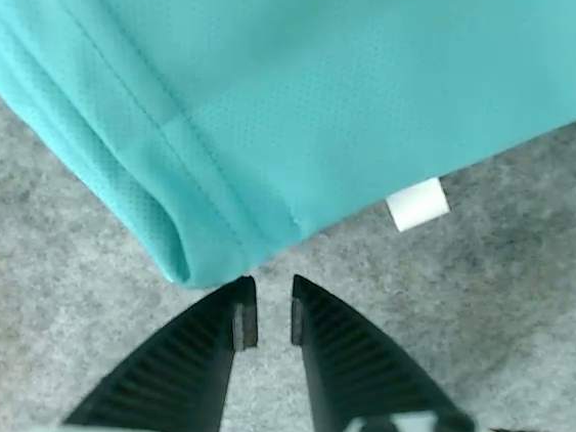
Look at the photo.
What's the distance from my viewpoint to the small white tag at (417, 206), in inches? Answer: 5.0
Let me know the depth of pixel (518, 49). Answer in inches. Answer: 4.2
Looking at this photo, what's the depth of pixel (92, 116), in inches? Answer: 4.0
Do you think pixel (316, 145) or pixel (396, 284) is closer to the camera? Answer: pixel (316, 145)
